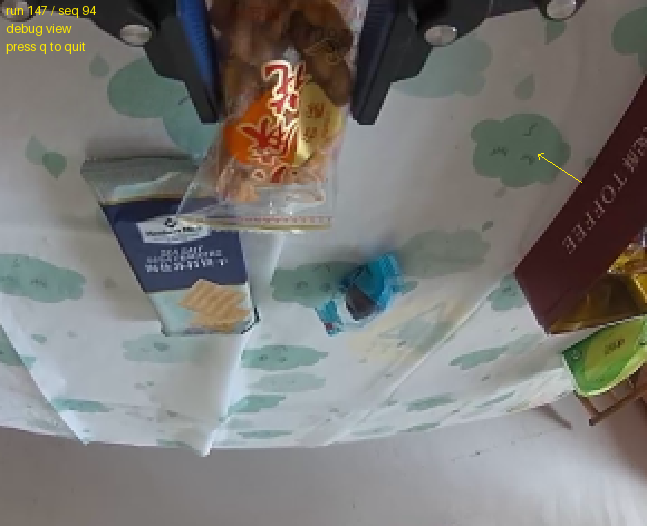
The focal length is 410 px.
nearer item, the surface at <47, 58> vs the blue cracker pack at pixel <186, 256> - the surface at <47, 58>
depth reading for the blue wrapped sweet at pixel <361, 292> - 8.9 inches
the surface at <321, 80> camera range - 4.0 inches
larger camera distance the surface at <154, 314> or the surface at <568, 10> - the surface at <154, 314>
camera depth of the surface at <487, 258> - 10.1 inches
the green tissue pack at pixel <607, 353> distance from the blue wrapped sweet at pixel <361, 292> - 16.0 inches
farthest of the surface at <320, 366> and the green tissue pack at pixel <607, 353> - the green tissue pack at pixel <607, 353>
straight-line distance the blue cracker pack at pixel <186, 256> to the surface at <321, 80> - 4.1 inches
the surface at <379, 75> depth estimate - 3.5 inches
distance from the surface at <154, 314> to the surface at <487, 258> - 8.4 inches
